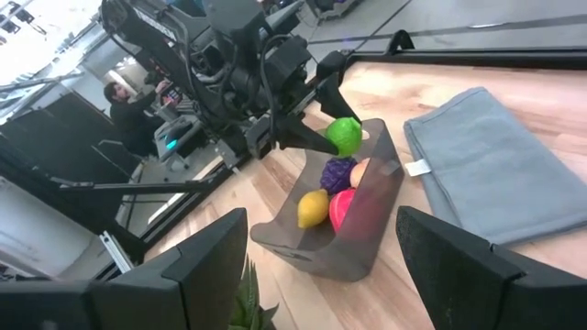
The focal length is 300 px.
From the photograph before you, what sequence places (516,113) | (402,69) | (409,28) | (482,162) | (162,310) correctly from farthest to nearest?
(409,28), (402,69), (516,113), (482,162), (162,310)

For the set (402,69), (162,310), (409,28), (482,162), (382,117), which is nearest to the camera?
(162,310)

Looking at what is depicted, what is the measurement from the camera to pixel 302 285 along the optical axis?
376mm

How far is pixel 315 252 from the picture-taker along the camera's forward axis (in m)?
0.29

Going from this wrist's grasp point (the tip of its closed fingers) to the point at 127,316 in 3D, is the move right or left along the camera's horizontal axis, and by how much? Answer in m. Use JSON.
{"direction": "left", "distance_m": 0.035}

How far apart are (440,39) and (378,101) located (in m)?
2.29

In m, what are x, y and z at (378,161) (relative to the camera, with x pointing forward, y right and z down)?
(0.348, 0.098, -0.005)

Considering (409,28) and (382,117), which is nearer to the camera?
(382,117)

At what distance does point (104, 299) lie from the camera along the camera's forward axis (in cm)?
3.8

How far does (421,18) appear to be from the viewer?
2.93 meters

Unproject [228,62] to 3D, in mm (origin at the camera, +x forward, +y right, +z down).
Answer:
(398, -88, -138)

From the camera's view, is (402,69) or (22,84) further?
(22,84)

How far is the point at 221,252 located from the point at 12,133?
4.62m

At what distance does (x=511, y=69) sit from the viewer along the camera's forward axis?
41.7cm

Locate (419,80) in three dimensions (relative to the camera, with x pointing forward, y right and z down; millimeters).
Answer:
(538, 227, -156)

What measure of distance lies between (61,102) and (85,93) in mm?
408

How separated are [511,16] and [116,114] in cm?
386.7

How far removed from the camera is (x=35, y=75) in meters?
3.84

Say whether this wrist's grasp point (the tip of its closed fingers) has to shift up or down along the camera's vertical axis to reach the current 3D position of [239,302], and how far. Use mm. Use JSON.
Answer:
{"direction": "down", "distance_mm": 111}

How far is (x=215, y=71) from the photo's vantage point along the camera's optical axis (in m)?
0.42

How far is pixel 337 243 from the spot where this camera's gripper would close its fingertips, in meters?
0.19

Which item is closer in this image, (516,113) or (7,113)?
(516,113)

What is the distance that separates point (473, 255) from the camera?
0.07m

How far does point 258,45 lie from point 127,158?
4331 millimetres

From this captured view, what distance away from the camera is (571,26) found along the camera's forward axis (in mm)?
1652

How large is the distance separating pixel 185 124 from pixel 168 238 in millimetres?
501

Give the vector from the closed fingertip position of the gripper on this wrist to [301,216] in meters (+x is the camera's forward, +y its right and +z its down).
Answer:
(0.306, -0.001, 0.052)
